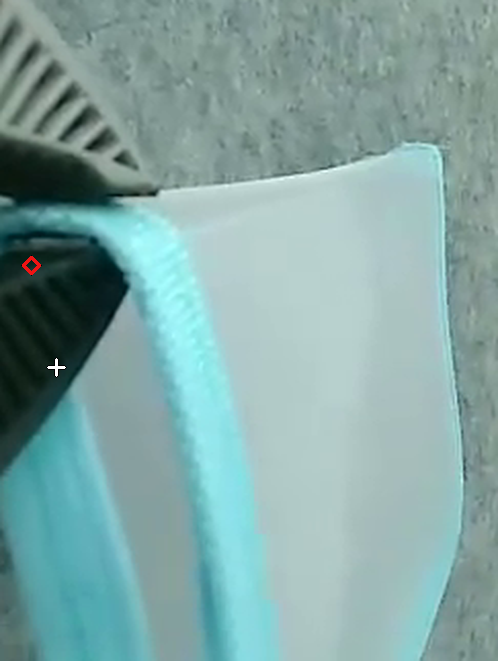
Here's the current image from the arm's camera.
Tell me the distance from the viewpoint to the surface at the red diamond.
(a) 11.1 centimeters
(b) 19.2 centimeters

a

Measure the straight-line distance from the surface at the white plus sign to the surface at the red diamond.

1.3 centimeters.

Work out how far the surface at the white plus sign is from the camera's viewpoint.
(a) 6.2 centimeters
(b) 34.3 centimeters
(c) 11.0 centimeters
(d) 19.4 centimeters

c

